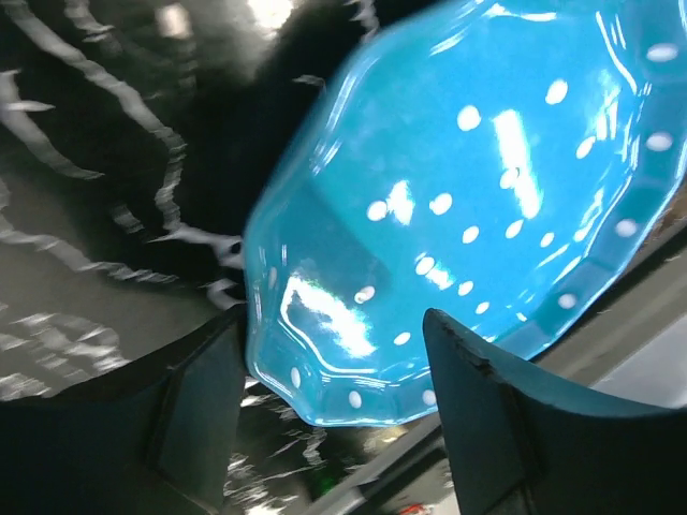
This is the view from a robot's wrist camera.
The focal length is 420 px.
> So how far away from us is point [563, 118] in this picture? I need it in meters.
0.154 meters, roughly.
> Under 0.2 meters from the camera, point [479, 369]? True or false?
true
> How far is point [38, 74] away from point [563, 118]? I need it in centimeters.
Close to 16.1 centimeters.
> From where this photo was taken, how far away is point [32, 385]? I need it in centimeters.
Its depth is about 13.4 centimeters.
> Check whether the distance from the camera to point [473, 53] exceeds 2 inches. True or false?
true
